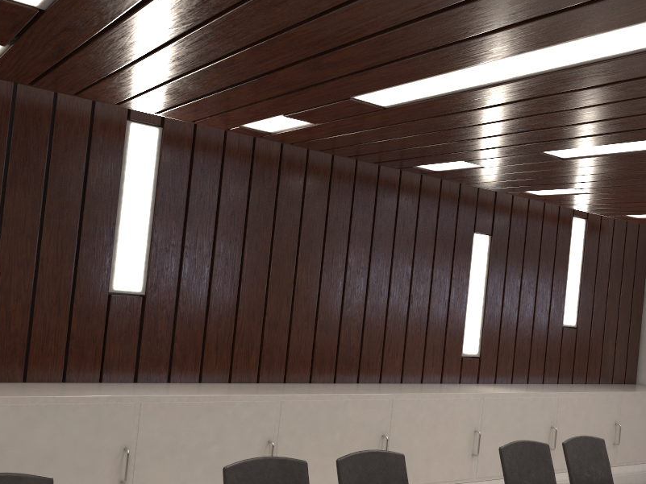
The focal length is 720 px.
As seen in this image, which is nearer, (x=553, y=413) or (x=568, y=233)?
(x=553, y=413)

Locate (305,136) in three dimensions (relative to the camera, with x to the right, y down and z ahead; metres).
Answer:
(-0.10, -0.61, 4.14)

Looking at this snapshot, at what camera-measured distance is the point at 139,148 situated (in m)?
4.42

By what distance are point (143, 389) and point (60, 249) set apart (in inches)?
37.6

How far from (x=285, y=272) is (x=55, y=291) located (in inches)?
62.3

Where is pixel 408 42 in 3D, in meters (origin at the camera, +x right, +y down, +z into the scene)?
(0.28, -0.66, 2.41)

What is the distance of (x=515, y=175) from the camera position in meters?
4.74

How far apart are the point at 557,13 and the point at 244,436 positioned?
3184 mm

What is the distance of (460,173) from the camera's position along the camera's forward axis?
4.88 m

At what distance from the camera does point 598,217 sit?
280 inches

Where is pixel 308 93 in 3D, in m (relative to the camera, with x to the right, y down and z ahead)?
(-0.06, -0.66, 3.19)

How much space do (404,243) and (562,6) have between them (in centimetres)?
371

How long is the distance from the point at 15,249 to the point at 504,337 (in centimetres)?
416

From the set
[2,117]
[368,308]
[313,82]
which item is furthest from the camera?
[368,308]

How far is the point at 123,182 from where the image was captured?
4.37m

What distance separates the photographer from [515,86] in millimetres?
2792

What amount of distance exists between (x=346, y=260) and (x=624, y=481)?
3.65 metres

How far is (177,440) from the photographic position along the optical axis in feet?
13.5

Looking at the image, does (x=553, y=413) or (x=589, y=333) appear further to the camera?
(x=589, y=333)

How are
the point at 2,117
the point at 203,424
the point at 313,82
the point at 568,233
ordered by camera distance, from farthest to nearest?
1. the point at 568,233
2. the point at 203,424
3. the point at 2,117
4. the point at 313,82

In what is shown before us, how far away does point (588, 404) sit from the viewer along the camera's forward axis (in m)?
6.39

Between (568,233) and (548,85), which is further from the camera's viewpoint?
(568,233)

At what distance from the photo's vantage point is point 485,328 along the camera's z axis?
621 centimetres
